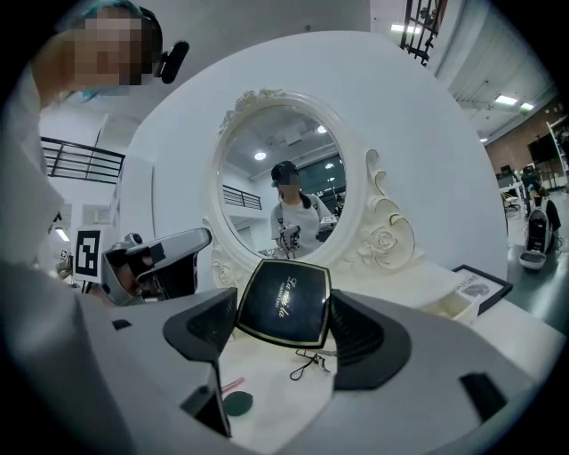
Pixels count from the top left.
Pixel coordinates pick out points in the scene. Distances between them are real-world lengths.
distance between the point at (366, 245) and the point at (349, 109) ... 16.0 in
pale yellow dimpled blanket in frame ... NO
